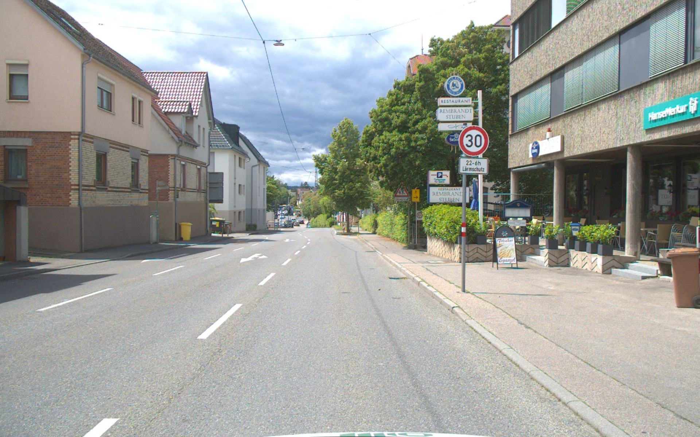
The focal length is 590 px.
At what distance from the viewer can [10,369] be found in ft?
19.4

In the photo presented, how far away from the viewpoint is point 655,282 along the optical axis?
1256 cm

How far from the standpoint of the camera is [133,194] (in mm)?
28681

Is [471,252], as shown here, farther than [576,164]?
No

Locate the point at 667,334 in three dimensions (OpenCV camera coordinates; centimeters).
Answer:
(403, 147, 762)

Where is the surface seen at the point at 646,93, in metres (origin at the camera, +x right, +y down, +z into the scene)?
(7.23, -2.87, 14.63)

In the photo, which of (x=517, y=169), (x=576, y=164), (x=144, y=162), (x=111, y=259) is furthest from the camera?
(x=144, y=162)

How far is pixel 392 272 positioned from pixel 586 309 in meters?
8.47

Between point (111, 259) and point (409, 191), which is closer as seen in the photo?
point (111, 259)

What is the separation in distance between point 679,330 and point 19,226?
1844 centimetres

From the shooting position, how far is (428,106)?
2823cm

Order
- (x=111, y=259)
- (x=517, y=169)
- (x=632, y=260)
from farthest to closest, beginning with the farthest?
1. (x=517, y=169)
2. (x=111, y=259)
3. (x=632, y=260)

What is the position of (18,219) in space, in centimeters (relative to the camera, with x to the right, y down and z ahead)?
(-1062, 13, 1856)

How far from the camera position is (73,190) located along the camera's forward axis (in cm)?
2278

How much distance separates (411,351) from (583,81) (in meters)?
14.7

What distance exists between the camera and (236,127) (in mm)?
64457

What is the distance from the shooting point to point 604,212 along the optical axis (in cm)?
2162

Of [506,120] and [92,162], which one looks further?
[506,120]

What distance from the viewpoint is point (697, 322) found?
27.6 ft

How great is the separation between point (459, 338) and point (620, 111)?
10.9 metres

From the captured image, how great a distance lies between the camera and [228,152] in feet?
190

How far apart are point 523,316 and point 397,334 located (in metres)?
2.24

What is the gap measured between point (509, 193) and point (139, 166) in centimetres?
1915
